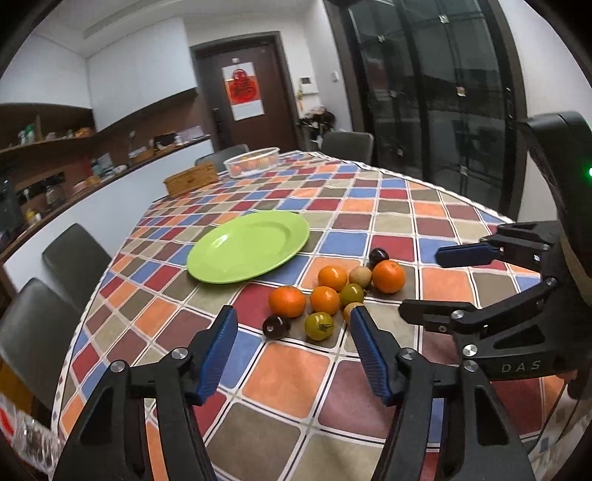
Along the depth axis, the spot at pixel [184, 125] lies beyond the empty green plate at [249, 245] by 1.40 metres.
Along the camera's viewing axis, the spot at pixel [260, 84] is 2.02 metres out.
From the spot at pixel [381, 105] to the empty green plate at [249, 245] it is 1.86 metres.
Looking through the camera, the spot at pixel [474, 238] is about 0.29 metres away.
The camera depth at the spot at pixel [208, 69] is 1.73 metres.
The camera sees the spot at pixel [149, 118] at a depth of 1.62 metres.
